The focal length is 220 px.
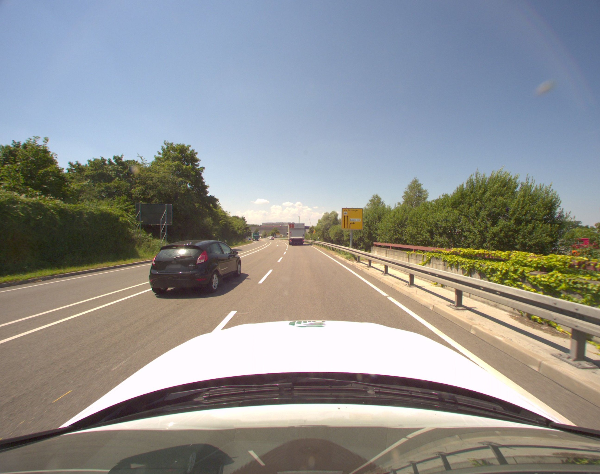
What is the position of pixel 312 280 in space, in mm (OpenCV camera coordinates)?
(293, 1516, 7747)

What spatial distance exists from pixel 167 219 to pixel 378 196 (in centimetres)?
3088

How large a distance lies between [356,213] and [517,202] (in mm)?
11013

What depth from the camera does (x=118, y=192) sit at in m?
22.0

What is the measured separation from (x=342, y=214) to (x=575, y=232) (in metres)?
16.3

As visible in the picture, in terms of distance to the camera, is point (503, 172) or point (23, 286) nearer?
point (23, 286)

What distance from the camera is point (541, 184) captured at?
1493 cm

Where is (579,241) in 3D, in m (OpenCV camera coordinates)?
(16.86, 0.33, 13.76)

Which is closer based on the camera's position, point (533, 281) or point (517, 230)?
point (533, 281)

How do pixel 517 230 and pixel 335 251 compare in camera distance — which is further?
pixel 335 251

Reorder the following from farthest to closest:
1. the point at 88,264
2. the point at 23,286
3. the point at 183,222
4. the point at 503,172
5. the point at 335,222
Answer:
the point at 335,222 > the point at 183,222 > the point at 503,172 > the point at 88,264 > the point at 23,286

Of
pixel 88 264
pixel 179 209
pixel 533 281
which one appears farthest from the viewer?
pixel 179 209

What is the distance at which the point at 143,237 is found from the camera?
20358mm

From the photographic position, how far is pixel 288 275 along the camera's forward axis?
28.8 feet

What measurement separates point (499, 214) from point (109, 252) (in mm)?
25015

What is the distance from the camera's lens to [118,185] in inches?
871

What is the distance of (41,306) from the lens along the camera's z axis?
5165mm

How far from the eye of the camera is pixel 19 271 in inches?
352

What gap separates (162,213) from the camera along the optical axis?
19.6 metres

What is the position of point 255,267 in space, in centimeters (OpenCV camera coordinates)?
(-251, 159, 1149)

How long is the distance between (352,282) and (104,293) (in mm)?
7366

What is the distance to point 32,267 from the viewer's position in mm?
9565

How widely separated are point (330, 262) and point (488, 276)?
858 centimetres
